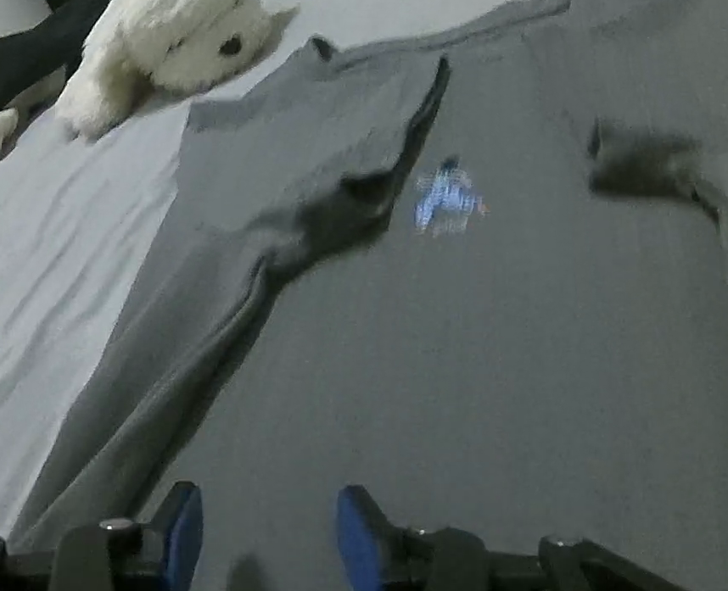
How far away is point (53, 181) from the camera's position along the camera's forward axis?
49.6 cm

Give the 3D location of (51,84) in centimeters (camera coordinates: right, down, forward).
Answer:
(-47.9, -34.6, 86.7)

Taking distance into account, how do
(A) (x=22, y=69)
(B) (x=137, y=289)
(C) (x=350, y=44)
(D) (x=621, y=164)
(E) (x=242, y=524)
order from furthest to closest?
(A) (x=22, y=69), (C) (x=350, y=44), (B) (x=137, y=289), (D) (x=621, y=164), (E) (x=242, y=524)

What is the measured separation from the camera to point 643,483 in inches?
5.46

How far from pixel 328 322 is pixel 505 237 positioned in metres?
0.070

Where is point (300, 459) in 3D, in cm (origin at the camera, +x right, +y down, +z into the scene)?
(-1.9, 5.0, 18.5)

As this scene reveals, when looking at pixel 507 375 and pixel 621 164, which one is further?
pixel 621 164

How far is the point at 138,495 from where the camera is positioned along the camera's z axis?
195mm

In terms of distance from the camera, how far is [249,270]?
0.820 feet

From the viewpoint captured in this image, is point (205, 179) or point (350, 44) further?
point (350, 44)

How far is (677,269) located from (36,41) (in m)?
0.971

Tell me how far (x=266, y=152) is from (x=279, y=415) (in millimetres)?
179

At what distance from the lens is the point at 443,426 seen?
0.576ft

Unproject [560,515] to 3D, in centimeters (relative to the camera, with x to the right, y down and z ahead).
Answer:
(5.0, 5.2, 14.2)

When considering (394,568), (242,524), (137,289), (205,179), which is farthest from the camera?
(205,179)

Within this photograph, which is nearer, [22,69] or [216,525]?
[216,525]

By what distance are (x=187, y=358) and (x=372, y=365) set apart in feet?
0.244

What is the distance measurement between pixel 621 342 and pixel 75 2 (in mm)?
1085

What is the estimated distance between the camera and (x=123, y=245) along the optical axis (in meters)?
0.344

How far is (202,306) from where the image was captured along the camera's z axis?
0.251 metres

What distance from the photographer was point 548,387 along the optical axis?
0.171 metres

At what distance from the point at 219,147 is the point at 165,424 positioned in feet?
0.676

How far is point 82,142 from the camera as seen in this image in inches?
21.54
